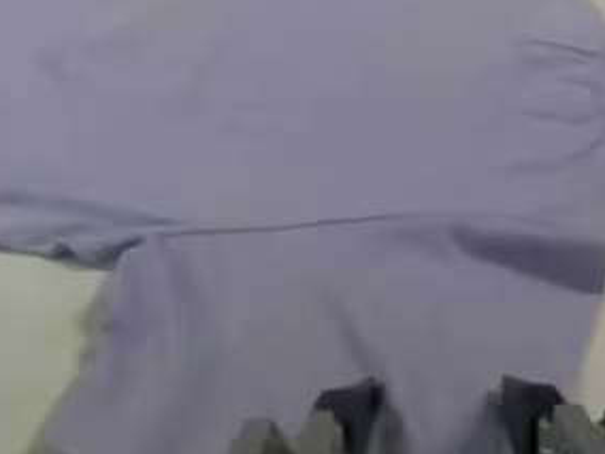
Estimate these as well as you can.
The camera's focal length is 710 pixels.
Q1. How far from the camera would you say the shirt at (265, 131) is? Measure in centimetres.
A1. Approximately 35.4 centimetres

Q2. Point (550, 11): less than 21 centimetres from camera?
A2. No

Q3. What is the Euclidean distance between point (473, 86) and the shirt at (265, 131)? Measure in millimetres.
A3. Approximately 118 millimetres

